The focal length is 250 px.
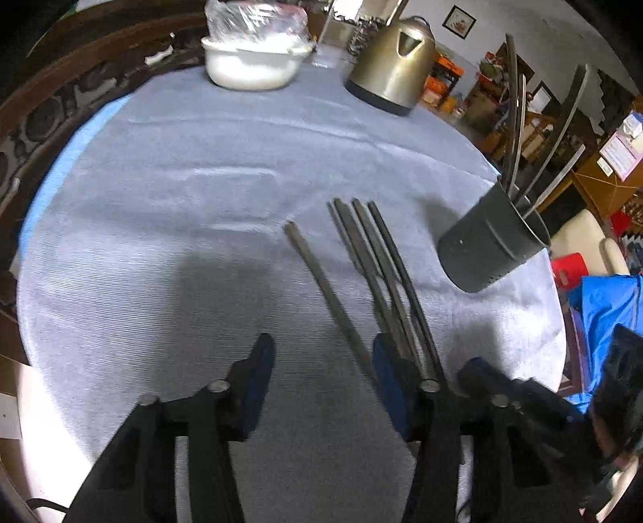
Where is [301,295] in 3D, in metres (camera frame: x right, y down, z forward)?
(-0.013, 0.014, 0.166)

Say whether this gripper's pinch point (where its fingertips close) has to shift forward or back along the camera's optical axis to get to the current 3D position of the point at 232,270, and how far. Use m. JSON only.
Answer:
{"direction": "forward", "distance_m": 0.028}

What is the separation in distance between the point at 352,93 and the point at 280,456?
0.552m

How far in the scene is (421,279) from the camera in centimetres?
20.6

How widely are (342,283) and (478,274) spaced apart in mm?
131

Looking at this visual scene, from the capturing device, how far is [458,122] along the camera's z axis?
9.797 feet

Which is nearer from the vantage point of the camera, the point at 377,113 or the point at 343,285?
the point at 343,285

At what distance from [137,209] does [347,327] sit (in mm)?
187

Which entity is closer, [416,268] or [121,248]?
[121,248]

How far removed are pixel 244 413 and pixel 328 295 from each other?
112 mm

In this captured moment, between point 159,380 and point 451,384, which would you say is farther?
point 451,384

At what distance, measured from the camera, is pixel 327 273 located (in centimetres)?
18.0

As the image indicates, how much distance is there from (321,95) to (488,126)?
14.974 feet

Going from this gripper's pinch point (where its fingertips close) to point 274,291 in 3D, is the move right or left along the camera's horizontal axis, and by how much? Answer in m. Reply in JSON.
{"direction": "left", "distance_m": 0.030}

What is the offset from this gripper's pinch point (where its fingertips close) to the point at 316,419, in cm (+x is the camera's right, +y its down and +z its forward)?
(-0.2, 5.1, 0.0)

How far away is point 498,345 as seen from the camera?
0.661ft

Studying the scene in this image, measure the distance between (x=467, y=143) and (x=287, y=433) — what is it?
708 mm

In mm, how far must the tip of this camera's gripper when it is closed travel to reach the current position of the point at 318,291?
48

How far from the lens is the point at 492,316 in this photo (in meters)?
0.216

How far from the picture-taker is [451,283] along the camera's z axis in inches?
8.52

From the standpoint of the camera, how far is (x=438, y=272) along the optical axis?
0.217 m

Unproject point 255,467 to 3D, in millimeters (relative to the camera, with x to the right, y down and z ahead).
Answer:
(-37, 109, 106)

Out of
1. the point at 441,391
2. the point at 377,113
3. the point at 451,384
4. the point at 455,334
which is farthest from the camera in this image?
the point at 377,113

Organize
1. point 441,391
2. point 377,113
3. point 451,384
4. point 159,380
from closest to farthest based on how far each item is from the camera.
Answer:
point 441,391 < point 159,380 < point 451,384 < point 377,113

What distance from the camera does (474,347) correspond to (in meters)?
0.191

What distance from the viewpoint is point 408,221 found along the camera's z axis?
0.239m

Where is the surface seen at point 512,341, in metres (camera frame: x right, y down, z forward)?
(0.218, 0.075, 0.211)
